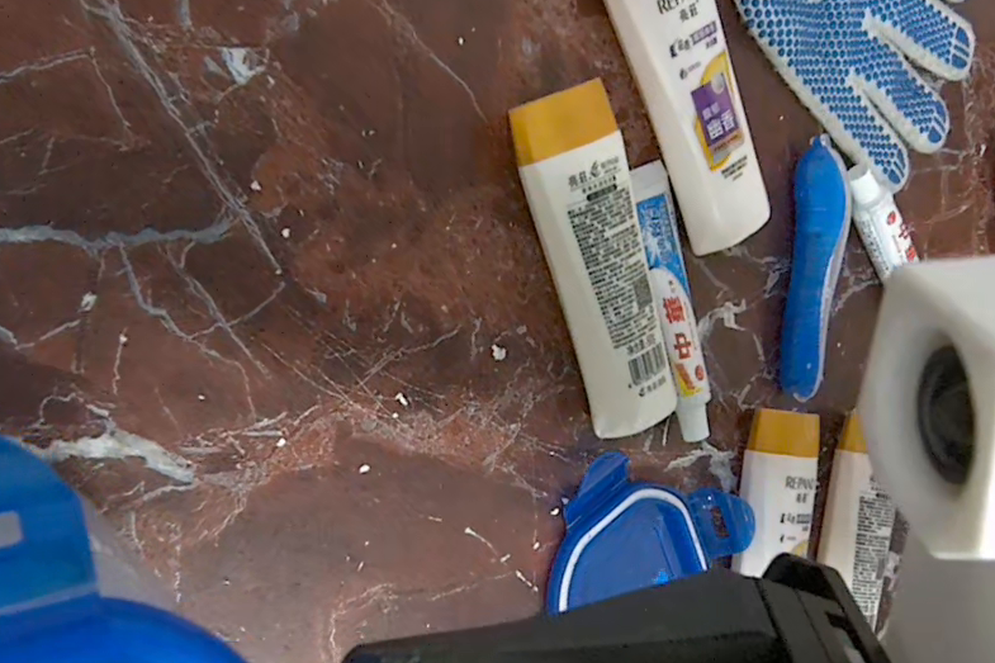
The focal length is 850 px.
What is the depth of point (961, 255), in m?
0.47
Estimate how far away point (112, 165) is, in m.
0.24
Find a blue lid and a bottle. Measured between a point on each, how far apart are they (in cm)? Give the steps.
Blue lid: at (645, 533), depth ≈ 36.1 cm
Bottle: at (569, 147), depth ≈ 29.2 cm
Offset in the image plane ≈ 13.7 cm
Depth offset = 36.1 − 29.2 = 6.9 cm
Total distance = √(offset in the image plane² + depth offset²) = √(13.7² + 6.9²) = 15.3 cm
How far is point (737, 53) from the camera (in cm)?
36.1
